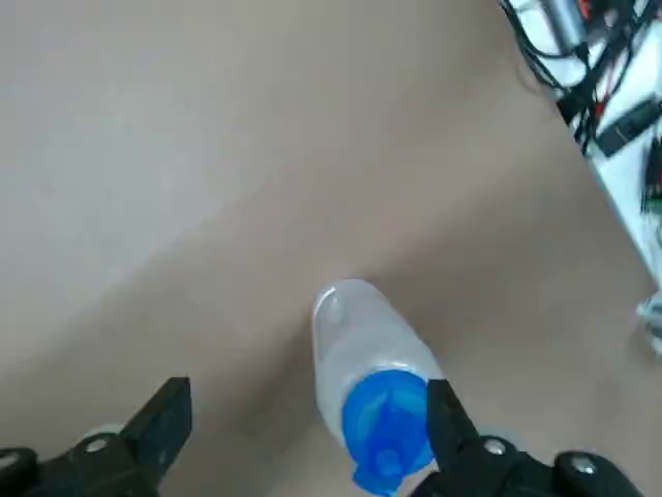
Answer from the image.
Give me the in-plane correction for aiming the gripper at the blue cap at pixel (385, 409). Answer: 1 inch right and 2 inches down
